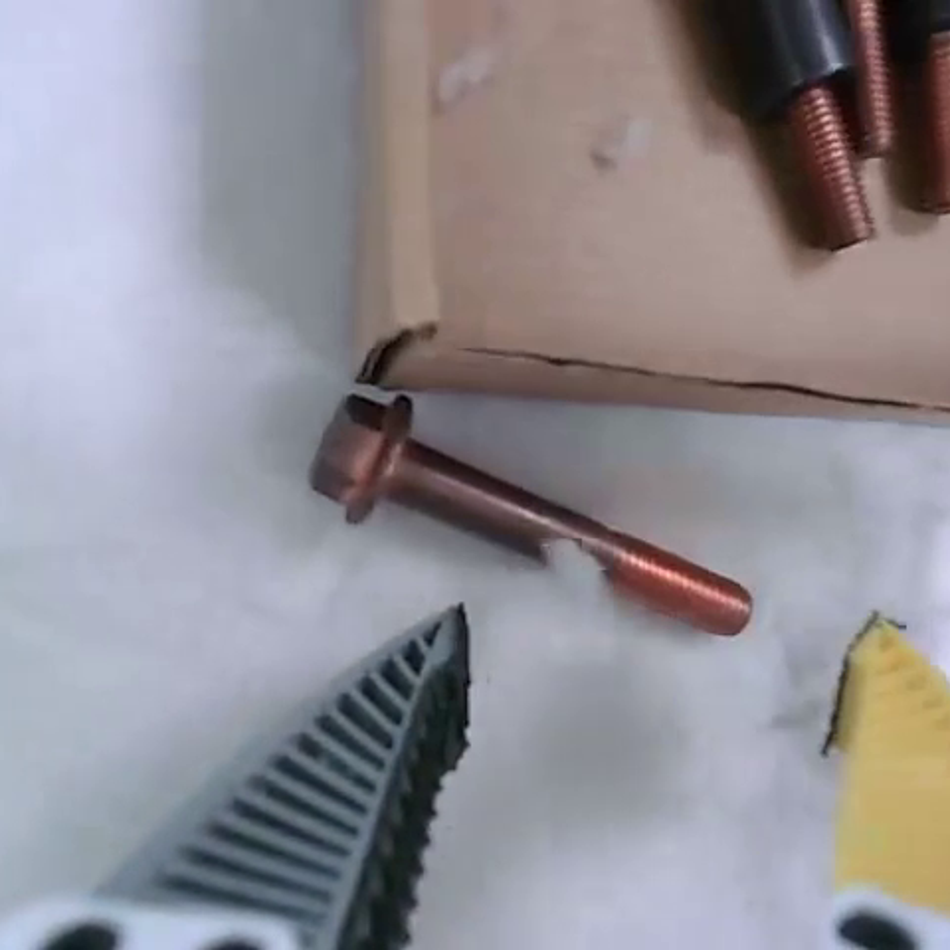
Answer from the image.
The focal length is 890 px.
The camera depth at the copper bolt @ [816, 119] is 15.8 centimetres.
The copper bolt @ [816, 119] and the cardboard box @ [529, 268] sit about 5.8 centimetres from each other.
Looking through the camera, the cardboard box is about 15.3 centimetres away.
The maximum extent of the copper bolt @ [816, 119] is roughly 2.7 centimetres.
